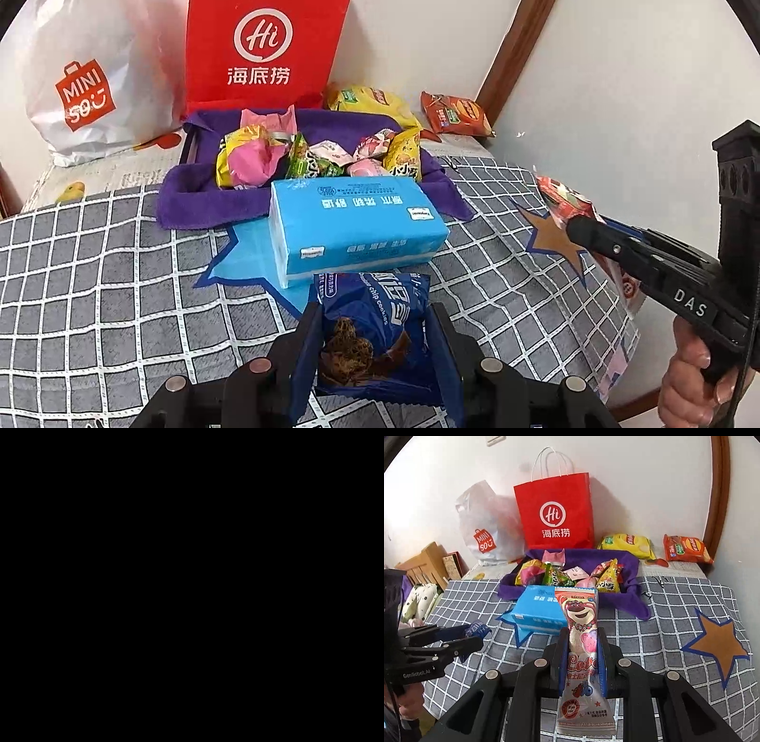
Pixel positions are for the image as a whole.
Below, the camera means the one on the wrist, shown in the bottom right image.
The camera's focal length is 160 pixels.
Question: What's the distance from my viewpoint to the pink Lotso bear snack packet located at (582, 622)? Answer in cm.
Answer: 11.5 cm.

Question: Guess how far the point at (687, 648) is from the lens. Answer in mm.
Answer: I'd estimate 222 mm.

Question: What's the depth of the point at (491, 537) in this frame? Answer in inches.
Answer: Somewhere near 19.5 in.

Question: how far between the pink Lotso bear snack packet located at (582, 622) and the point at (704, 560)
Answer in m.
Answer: Estimated: 0.563 m.

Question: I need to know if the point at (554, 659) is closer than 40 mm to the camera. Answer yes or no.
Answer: No.

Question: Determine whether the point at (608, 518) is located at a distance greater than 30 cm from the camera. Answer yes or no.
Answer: Yes.

